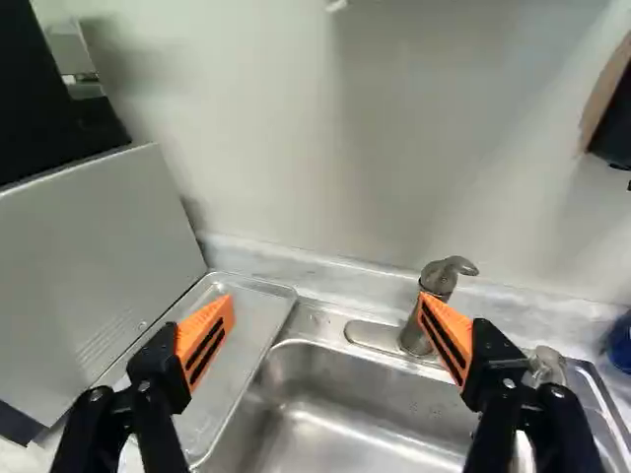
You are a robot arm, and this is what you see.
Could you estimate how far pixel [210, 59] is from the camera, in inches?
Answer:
14.3in
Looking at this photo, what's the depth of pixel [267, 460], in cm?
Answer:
45.7cm
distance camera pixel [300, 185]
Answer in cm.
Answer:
44.4cm
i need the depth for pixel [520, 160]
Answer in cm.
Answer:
32.8cm
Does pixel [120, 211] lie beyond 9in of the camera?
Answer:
Yes
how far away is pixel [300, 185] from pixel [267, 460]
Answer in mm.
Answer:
540mm
